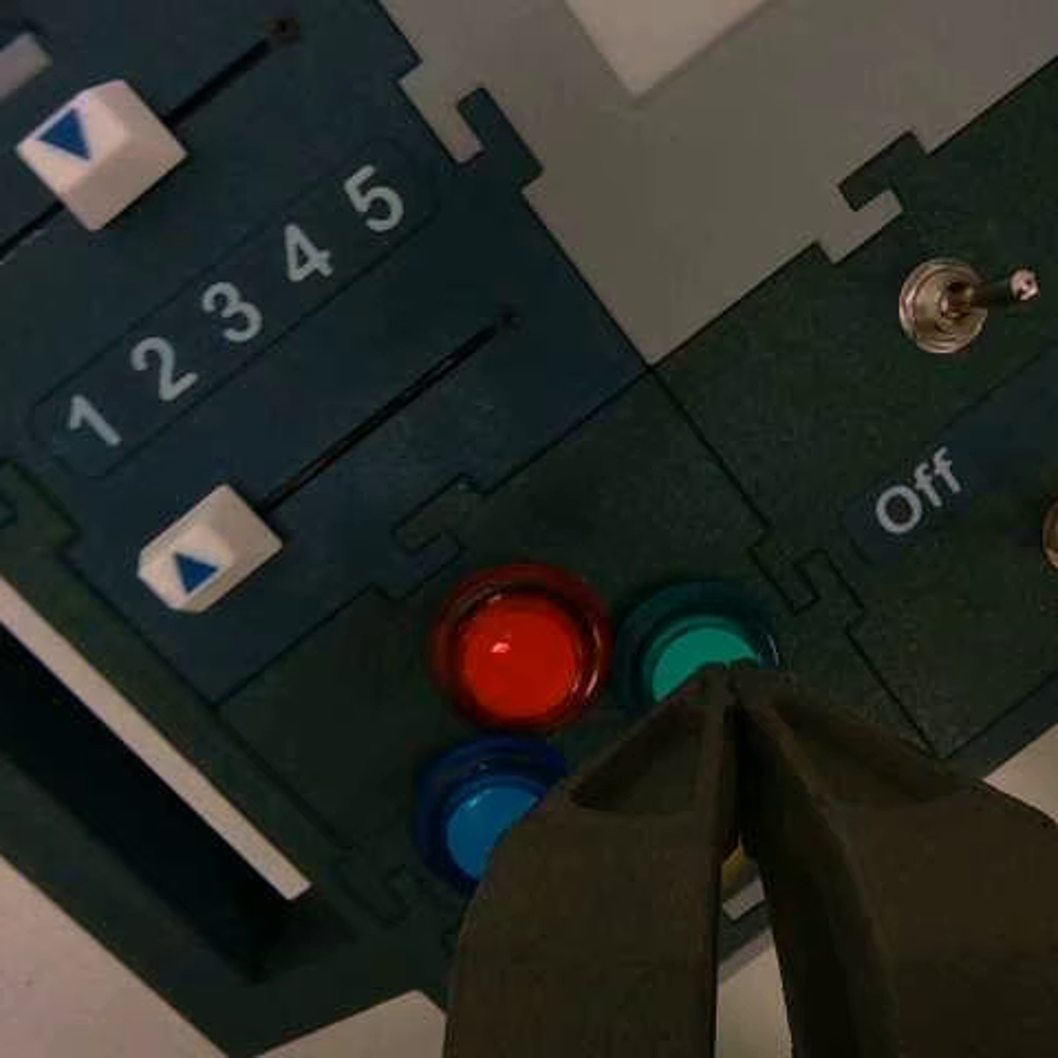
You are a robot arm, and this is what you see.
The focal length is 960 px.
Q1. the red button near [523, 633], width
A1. 3.1 cm wide.

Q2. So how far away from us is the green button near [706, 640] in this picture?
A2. 17.3 cm.

